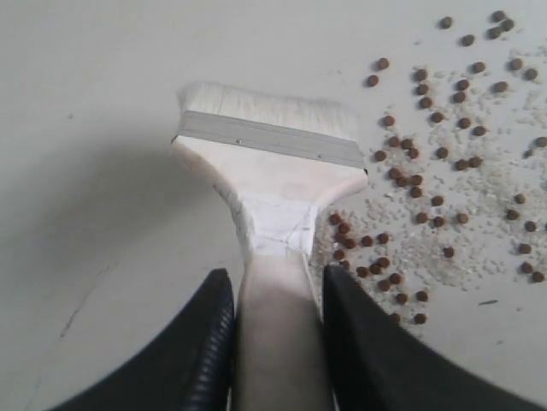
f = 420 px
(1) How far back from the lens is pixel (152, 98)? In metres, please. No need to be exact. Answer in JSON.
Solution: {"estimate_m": 0.30}
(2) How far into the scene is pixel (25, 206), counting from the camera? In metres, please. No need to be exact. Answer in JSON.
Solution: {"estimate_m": 0.30}
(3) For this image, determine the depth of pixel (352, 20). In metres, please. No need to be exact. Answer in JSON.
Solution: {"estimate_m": 0.29}
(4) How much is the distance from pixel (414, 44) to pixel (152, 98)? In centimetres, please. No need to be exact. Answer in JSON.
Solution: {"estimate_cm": 19}
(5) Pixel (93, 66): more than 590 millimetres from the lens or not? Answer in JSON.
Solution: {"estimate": false}
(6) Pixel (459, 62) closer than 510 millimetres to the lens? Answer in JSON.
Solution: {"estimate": true}
